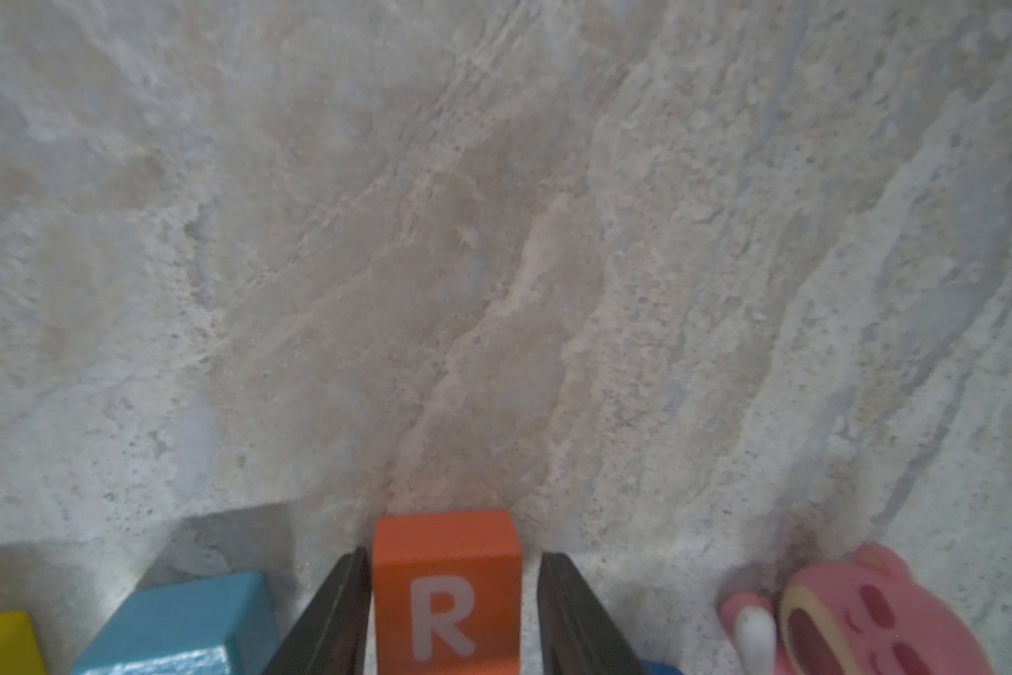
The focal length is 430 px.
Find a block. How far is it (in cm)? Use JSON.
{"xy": [447, 559], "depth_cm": 8.6}
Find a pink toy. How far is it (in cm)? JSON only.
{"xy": [869, 631], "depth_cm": 8.9}
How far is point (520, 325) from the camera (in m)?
0.096
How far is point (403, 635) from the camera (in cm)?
8.8
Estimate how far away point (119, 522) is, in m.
0.093
